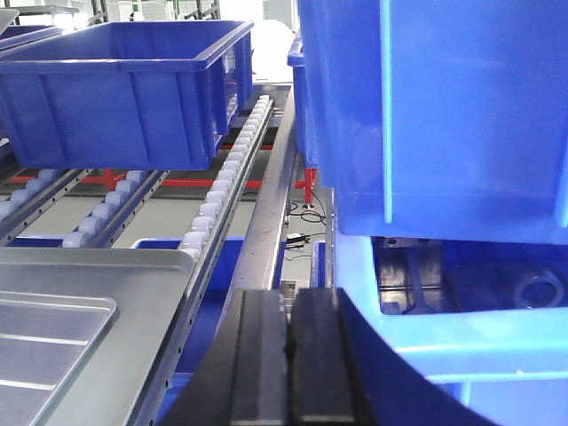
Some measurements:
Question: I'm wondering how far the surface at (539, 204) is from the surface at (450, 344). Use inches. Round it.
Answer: 3 inches

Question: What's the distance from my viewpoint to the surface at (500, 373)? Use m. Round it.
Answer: 0.20 meters

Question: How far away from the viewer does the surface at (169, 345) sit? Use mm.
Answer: 387 millimeters

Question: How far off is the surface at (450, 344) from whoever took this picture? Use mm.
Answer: 196 millimeters

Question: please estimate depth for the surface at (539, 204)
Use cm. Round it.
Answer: 22 centimeters

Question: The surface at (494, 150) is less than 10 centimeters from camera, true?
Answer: no

